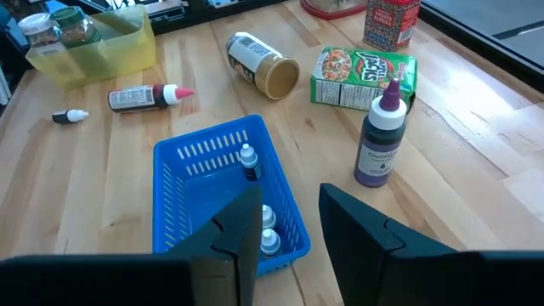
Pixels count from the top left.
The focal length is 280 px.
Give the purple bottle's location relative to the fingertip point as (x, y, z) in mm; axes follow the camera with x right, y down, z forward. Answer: 81, -33, 116
